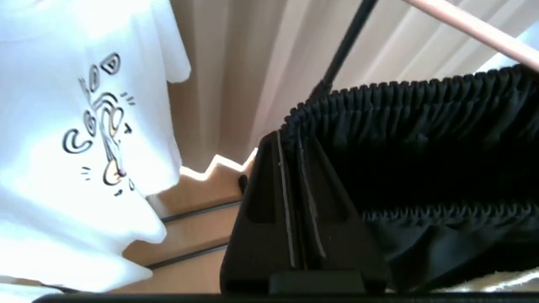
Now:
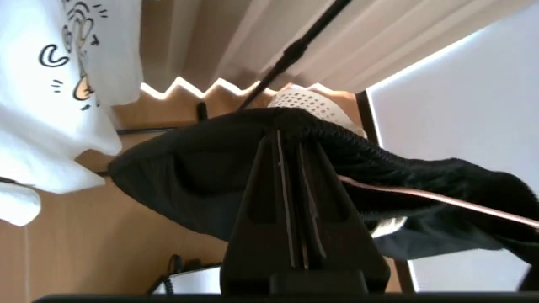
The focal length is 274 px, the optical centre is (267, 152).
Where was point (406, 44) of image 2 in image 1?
[438, 70]
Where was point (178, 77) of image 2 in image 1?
[216, 155]
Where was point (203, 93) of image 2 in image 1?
[242, 165]
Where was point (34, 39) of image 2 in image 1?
[56, 127]
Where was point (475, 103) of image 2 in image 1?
out of view
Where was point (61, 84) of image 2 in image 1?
[89, 170]
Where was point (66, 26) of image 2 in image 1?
[88, 111]
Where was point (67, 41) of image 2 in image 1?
[91, 126]
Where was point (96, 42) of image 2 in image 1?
[129, 130]
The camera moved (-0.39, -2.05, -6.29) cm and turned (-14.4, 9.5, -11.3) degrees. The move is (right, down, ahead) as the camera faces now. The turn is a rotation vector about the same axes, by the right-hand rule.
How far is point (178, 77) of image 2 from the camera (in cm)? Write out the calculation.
Same point in image 1: (216, 155)
Lens distortion: small
Corrected for the turn = (216, 155) rotated by (14.4, -9.5, 11.3) degrees = (172, 68)
Shift in y = 68 - 77 = -9 px, too small to triangulate
Estimated depth ≈ 124.7 cm
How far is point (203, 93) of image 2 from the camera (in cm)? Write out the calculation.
Same point in image 1: (242, 165)
Lens distortion: small
Corrected for the turn = (242, 165) rotated by (14.4, -9.5, 11.3) degrees = (199, 85)
Shift in y = 85 - 93 = -8 px, too small to triangulate
Estimated depth ≈ 131.5 cm
